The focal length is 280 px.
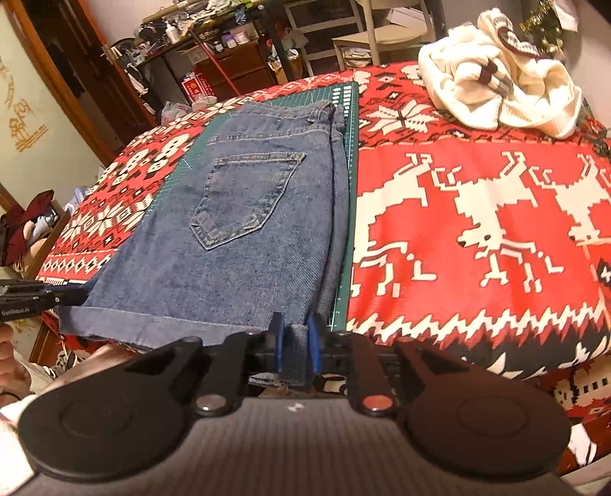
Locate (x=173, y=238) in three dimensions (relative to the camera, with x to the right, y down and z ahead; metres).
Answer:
(-0.132, -0.014, 0.292)

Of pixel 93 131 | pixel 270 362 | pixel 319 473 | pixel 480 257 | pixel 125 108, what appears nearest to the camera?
pixel 319 473

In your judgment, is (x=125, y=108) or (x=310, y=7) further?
(x=125, y=108)

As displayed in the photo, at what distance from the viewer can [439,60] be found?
10.32 inches

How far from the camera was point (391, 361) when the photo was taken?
79mm

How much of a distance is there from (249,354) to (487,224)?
204mm

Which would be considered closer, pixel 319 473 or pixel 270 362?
pixel 319 473

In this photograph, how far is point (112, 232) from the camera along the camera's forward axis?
388mm

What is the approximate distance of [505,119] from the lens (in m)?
0.243

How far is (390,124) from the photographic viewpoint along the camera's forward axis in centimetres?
31.3

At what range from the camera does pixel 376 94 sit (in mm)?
384

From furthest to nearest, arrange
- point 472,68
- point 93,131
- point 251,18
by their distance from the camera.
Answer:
point 93,131
point 251,18
point 472,68

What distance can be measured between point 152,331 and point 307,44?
1.998 metres

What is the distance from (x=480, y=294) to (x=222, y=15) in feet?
6.435

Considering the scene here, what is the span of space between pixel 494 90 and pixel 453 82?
5.5 cm

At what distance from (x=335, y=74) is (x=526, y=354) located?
56.8 cm

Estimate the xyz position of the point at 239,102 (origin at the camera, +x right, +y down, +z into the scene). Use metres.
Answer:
(-0.122, -0.331, 0.560)

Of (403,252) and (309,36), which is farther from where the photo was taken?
(309,36)

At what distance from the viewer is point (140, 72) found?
1644 millimetres

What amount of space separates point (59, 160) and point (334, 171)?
73.54 inches

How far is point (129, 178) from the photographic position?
50.7cm

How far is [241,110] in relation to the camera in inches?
15.19

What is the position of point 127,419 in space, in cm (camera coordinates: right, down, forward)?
(-3.3, 3.4, 4.2)
